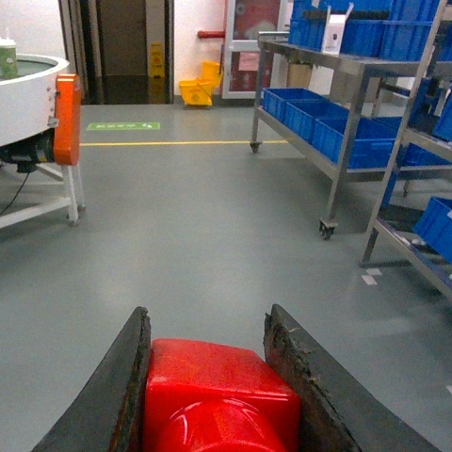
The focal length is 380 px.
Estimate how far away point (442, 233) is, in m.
1.502
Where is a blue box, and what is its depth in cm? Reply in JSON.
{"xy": [329, 140], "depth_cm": 207.0}
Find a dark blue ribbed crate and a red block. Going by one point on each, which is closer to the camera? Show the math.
Dark blue ribbed crate: pixel (445, 234), depth ≈ 148.6 cm
Red block: pixel (192, 372), depth ≈ 8.2 cm
Depths: 8.2 < 148.6
Answer: red block
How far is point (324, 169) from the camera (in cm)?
204.9
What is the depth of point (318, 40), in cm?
233.2
